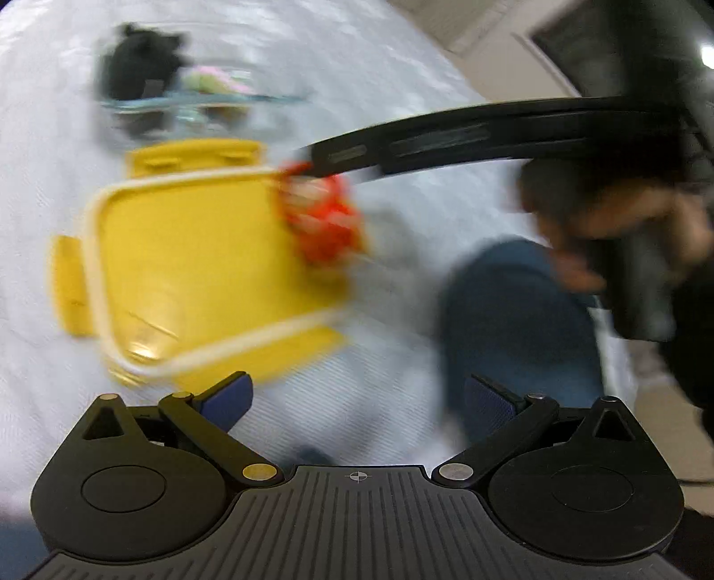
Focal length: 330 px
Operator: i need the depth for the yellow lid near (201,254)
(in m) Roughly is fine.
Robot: I'd say 0.20 metres.
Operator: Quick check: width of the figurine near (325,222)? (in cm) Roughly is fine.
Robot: 5 centimetres
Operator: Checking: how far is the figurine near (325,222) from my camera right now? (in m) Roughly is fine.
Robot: Approximately 0.22 metres.
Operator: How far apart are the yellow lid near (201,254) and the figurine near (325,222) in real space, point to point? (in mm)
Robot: approx 86 millimetres
